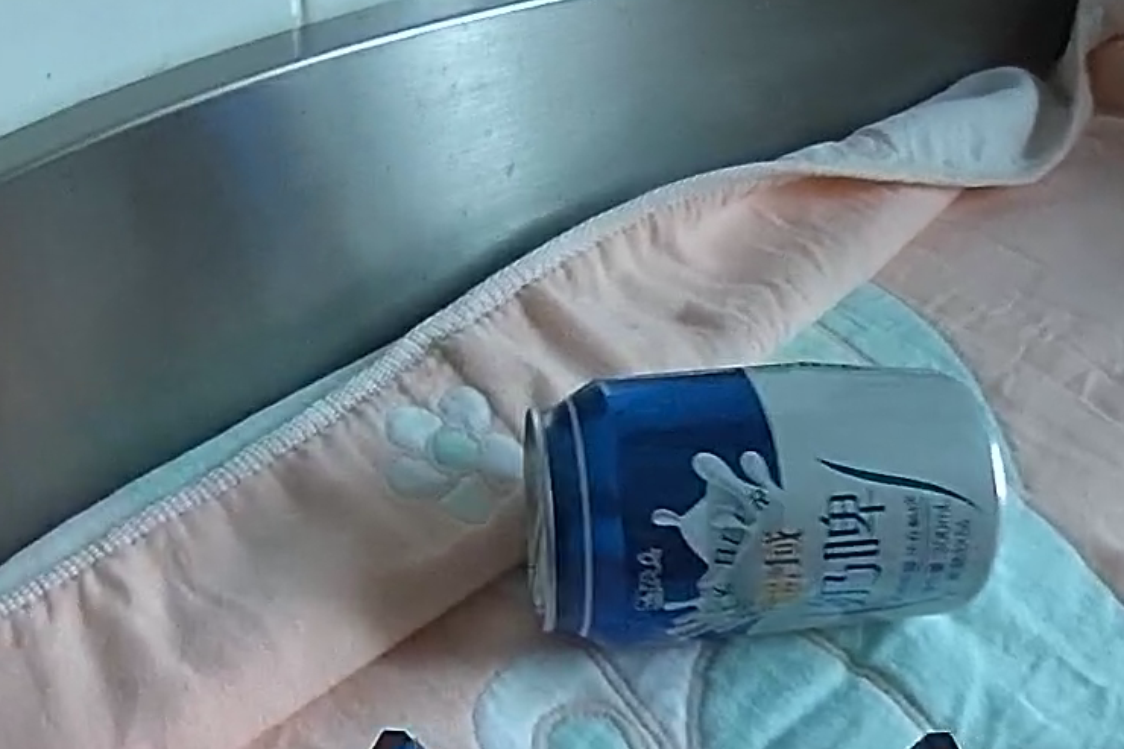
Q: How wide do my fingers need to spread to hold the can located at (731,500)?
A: Around 6.1 cm
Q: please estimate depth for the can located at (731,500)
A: Around 19.8 cm
